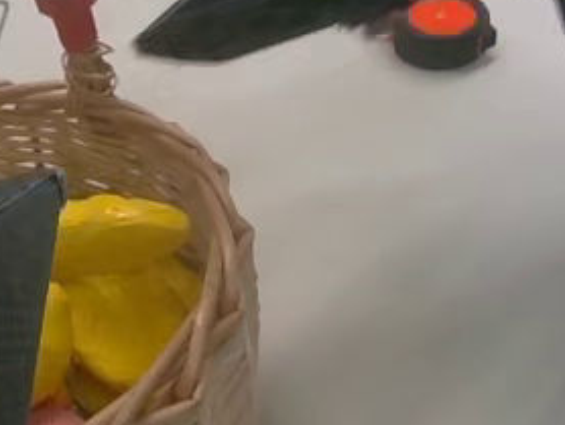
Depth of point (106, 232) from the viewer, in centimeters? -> Looks like 29cm.
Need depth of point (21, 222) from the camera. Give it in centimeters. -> 9cm.
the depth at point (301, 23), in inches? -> It's 10in away.
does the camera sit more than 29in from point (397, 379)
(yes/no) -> No.
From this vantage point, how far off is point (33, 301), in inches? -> Around 4in.
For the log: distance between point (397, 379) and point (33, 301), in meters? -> Somewhere around 0.27m.
